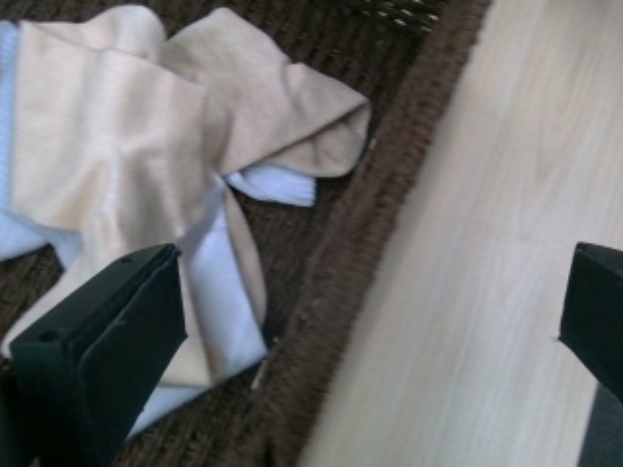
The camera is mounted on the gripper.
Taking depth into account, the spot at pixel column 526, row 250 and the pale counter located at column 518, row 195 are 1.4 inches apart.
From where the picture was taken, the spot at pixel column 121, row 109 is about 7.3 inches away.
The spot at pixel column 121, row 109 and the spot at pixel column 133, row 34 are 1.4 inches apart.
The spot at pixel column 483, row 244 lies at roughly 9.9 inches from the camera.
The estimated distance from the spot at pixel column 94, row 43 to the spot at pixel column 483, row 244 is 9.1 inches.
